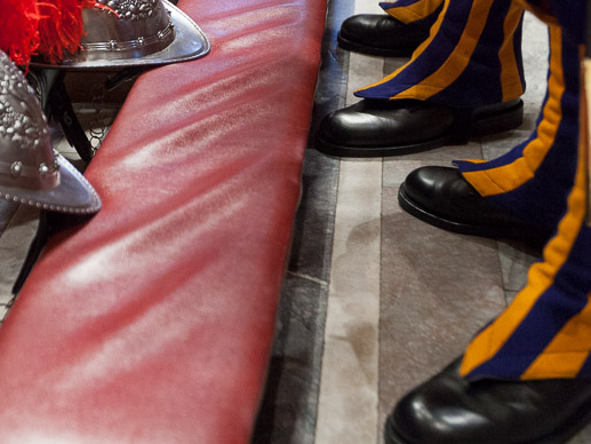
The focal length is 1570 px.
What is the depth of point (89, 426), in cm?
141.2
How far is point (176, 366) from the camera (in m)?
1.46
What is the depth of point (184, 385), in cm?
144.6
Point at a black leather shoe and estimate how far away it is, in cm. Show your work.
Position in the image: (408, 126)
Endpoints: (317, 135), (521, 117)
Size in the image = sqrt((521 - 317)**2 + (135 - 117)**2) = 205 px
Physical size ~ 28.9 cm
Distance from the camera = focal length * physical size / size in the image = 1570 * 28.9 / 205 = 221.3 cm
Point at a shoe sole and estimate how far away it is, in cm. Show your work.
Position in the image: (432, 143)
Endpoints: (314, 148), (521, 118)
Size in the image = sqrt((521 - 314)**2 + (148 - 118)**2) = 209 px
Physical size ~ 30.0 cm
Distance from the camera = focal length * physical size / size in the image = 1570 * 30.0 / 209 = 225.4 cm
